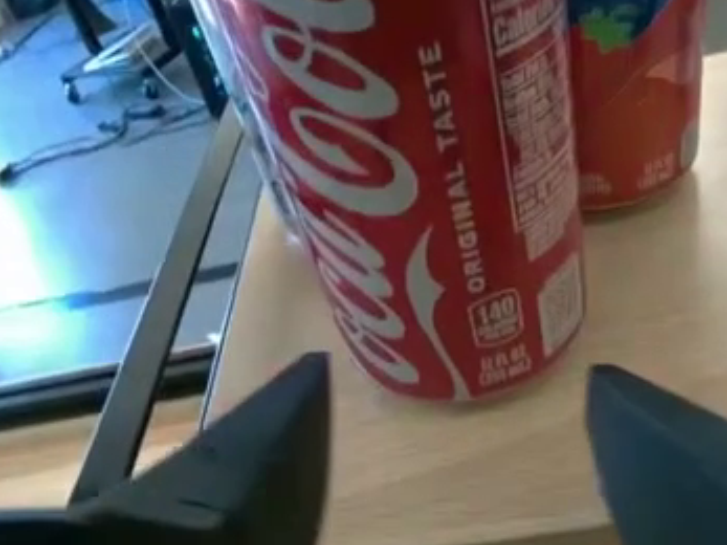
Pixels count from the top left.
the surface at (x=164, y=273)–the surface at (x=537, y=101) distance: 10.9 cm
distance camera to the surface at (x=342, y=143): 11.8 cm
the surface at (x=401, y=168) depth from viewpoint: 11.9 cm
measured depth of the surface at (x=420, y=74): 10.9 cm
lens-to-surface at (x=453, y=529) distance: 14.2 cm
